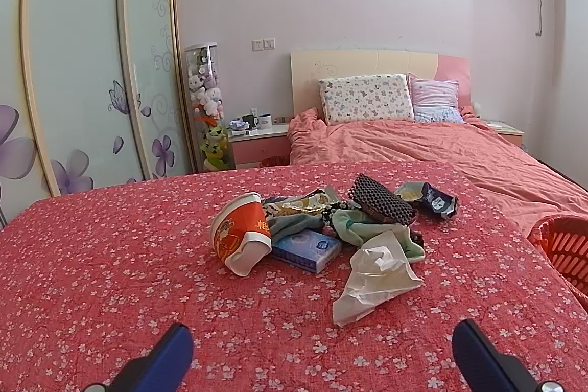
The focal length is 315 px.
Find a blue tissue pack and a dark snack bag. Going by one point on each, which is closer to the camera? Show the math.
Blue tissue pack: pixel (306, 250), depth ≈ 36.1 cm
Dark snack bag: pixel (437, 201), depth ≈ 44.6 cm
Compare the depths: 36.1 < 44.6
Answer: blue tissue pack
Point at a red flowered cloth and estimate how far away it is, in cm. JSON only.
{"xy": [122, 275], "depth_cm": 35.5}
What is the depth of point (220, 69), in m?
2.05
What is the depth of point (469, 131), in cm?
191.6
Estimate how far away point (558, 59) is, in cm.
205.6
